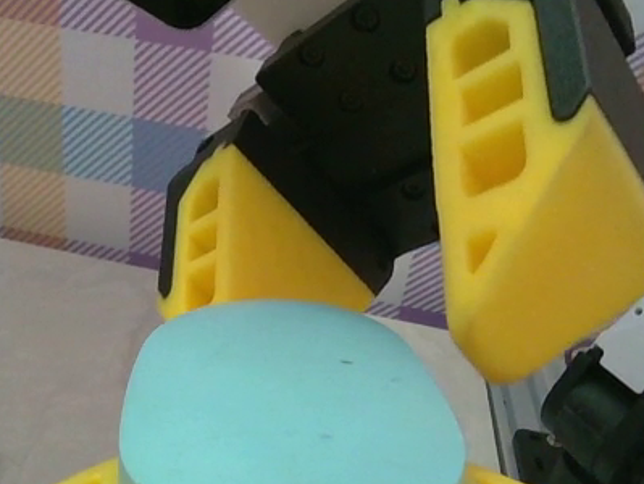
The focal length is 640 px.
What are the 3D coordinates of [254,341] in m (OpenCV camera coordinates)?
(-0.009, 0.013, 0.082)

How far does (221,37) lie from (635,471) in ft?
1.809

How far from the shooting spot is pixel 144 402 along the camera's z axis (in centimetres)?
6.8

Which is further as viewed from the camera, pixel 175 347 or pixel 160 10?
pixel 160 10

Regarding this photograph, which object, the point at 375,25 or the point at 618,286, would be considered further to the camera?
the point at 375,25

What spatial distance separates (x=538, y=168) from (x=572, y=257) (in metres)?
0.013

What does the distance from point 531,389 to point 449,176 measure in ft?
1.987

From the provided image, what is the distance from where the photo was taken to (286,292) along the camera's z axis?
0.143 m

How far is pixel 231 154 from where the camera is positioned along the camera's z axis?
0.145 metres

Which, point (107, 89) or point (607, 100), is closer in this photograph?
point (607, 100)

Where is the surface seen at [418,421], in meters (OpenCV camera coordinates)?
(0.010, 0.019, 0.068)

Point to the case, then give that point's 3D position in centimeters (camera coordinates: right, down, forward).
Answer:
(291, 454), at (-0.3, 2.1, 6.1)

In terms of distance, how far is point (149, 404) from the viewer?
68 millimetres

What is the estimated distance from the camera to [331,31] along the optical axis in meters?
0.144

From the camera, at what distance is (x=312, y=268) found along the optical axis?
6.03 inches

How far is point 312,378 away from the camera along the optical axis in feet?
0.241

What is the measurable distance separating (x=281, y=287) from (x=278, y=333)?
0.189 ft

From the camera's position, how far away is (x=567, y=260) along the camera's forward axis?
91 mm
